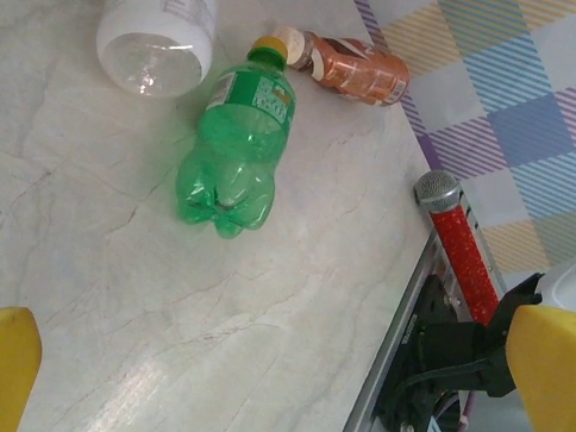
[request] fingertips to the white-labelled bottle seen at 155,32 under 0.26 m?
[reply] yes
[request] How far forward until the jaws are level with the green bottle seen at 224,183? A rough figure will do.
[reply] 0.17 m
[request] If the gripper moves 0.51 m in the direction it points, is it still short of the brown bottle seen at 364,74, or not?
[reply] no
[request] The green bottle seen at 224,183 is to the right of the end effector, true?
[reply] no
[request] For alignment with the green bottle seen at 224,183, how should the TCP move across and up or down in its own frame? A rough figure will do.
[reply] 0.03 m to the left / 0.06 m down
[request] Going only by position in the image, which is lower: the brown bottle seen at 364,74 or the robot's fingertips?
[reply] the robot's fingertips
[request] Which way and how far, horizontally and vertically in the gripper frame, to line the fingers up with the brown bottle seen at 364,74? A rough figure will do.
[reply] 0.09 m to the right / 0.06 m down
